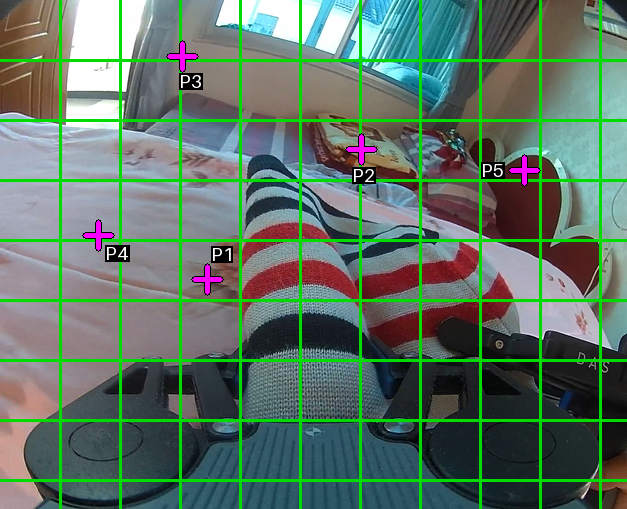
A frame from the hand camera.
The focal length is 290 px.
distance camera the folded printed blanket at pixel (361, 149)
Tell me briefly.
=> It's 4.1 ft away.
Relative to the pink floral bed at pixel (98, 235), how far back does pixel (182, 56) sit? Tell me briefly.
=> 3.3 ft.
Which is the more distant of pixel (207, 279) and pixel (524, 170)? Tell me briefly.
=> The farther one is pixel (524, 170).
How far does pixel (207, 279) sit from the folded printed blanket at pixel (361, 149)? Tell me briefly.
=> Around 3.9 ft, point to point.
